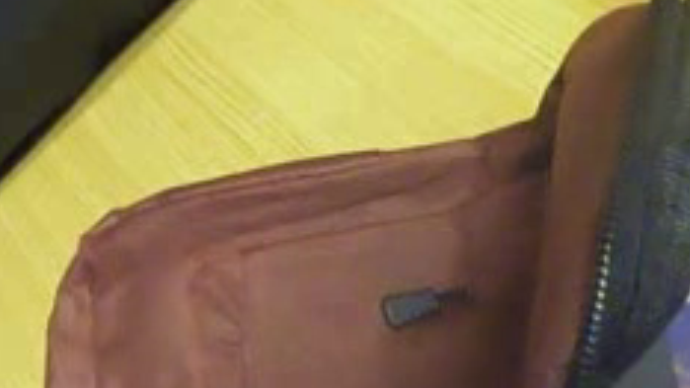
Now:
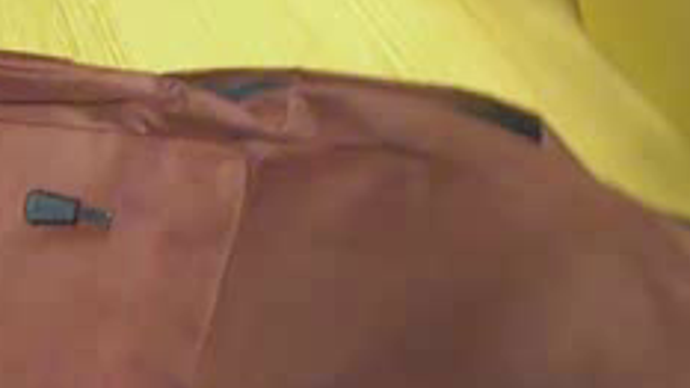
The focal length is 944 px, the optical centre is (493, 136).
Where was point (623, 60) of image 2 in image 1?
out of view
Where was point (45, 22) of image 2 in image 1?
[216, 145]
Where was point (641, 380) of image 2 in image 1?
out of view
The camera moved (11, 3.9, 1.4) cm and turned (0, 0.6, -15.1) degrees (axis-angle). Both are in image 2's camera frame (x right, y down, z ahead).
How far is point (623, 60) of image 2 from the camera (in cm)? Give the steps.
In image 1: out of view, so can't triangulate
Depth by eye ≈ 42.8 cm
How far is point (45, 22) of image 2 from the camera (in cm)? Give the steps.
In image 1: (216, 145)
Lens distortion: too large to triangulate
Depth by eye ≈ 50.5 cm
